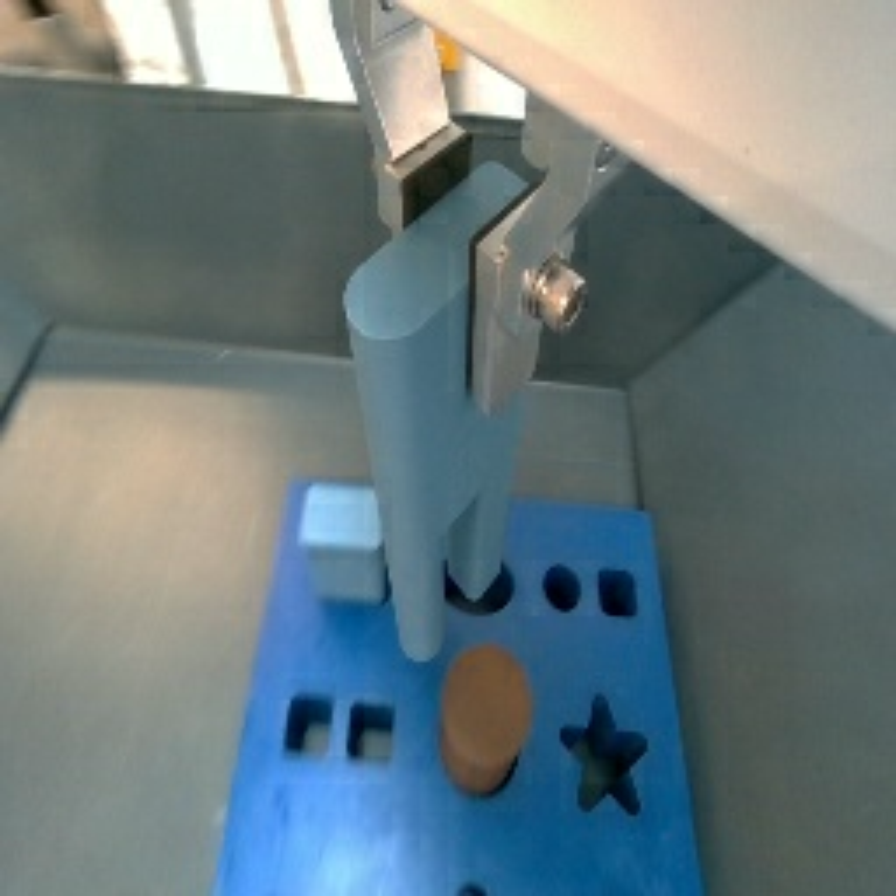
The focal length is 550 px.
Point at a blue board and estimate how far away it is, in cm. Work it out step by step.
Position in the image: (341, 785)
Opposite edges: (253, 691), (670, 691)
Size in pixels = 670 − 253 = 417 px
Physical size ≈ 22.6 cm
Distance from the camera = focal length × physical size ÷ size in pixels = 550 × 22.6 ÷ 417 = 29.8 cm
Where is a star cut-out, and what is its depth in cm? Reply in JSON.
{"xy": [607, 754], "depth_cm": 29.8}
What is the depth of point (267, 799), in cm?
26.8
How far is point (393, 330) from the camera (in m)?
0.13
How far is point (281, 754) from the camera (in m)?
0.28
